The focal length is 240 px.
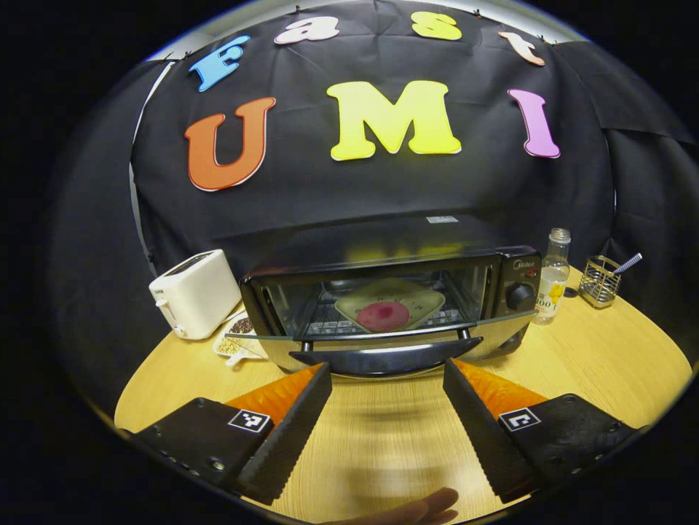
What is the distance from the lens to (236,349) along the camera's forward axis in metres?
0.36

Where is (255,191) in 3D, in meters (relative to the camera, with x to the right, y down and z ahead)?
(-0.250, -0.205, 0.543)

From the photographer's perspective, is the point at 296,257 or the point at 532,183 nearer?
the point at 296,257

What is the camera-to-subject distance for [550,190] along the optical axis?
45.2 centimetres

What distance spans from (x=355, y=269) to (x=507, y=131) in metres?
0.62

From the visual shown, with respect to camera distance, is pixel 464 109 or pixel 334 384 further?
pixel 464 109

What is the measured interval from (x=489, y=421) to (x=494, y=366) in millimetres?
256

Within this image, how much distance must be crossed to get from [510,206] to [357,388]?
60.2cm

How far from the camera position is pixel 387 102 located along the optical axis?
1.488 feet

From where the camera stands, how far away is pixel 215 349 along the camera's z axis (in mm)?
359

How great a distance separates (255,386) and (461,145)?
2.347ft

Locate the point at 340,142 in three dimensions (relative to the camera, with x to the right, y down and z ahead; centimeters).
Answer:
(-3.4, -32.8, 49.6)

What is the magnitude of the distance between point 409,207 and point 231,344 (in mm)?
514

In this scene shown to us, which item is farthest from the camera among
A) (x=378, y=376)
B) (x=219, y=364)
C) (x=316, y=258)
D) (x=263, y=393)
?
(x=219, y=364)

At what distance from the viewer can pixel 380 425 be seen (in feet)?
0.68

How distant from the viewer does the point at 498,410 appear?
66mm

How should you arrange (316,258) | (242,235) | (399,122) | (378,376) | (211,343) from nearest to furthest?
(378,376), (316,258), (211,343), (399,122), (242,235)

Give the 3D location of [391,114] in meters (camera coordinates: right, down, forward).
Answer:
(0.084, -0.421, 0.463)

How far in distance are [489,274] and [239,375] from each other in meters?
0.40

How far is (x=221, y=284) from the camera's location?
1.651 feet

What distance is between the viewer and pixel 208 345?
39.3 cm

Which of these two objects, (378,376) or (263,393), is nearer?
(263,393)

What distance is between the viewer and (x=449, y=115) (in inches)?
17.53
